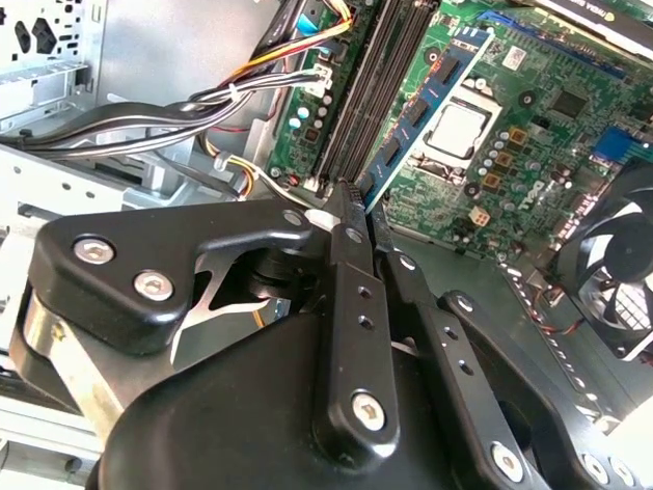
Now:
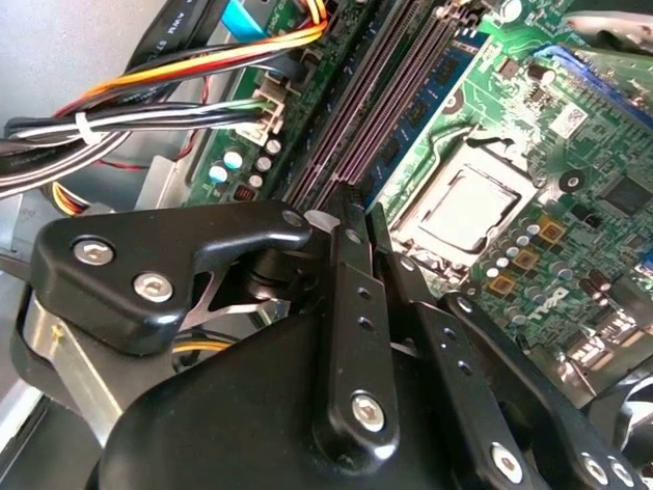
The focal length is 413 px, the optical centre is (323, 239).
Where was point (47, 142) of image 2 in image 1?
[214, 101]
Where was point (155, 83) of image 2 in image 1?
[265, 63]
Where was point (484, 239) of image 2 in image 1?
[472, 148]
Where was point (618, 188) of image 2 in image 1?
[560, 99]
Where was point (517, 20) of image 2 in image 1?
[466, 0]
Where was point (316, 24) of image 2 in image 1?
[345, 21]
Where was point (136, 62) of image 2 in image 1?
[256, 53]
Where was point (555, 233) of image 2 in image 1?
[521, 136]
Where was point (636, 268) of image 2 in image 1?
[590, 158]
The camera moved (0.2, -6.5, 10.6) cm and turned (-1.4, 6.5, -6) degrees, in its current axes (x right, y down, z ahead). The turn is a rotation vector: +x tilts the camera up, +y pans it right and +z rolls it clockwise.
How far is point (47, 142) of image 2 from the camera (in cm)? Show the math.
In image 1: (214, 101)
Lens distortion: small
With the camera's turn undone = (214, 101) rotated by (1.4, -6.5, 6) degrees = (177, 71)
Parallax in x = 177 - 47 = 130 px
Pixels from centre = 177 - 323 = -146 px
Depth = (focal length · move right - pixels from centre · move ahead) / parallax = (413 · 0.2 - (-146) · 10.6) / 130 = (82.6 - (-1547.6)) / 130 = 1630.2 / 130 = 12.5 cm
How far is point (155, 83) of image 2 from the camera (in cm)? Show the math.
In image 1: (265, 63)
Lens distortion: small
With the camera's turn undone = (265, 63) rotated by (1.4, -6.5, 6) degrees = (235, 39)
Parallax in x = 235 - 155 = 80 px
Pixels from centre = 235 - 323 = -88 px
Depth = (focal length · move right - pixels from centre · move ahead) / parallax = (413 · 0.2 - (-88) · 10.6) / 80 = (82.6 - (-932.8)) / 80 = 1015.4 / 80 = 12.7 cm
